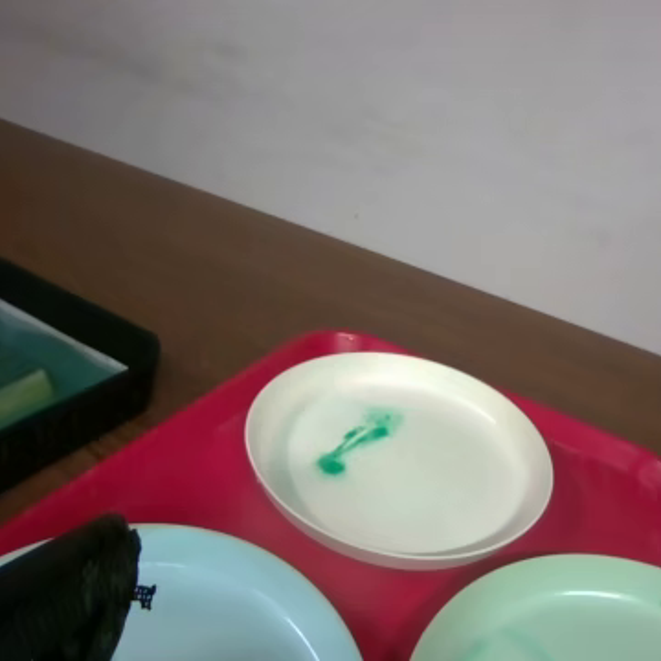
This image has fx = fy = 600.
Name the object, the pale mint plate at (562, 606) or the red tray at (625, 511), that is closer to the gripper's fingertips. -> pale mint plate
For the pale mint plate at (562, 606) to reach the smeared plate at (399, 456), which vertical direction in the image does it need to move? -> up
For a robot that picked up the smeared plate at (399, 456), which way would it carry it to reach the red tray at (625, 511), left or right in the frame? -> right
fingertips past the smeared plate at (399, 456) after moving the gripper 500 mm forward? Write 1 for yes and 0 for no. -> 1
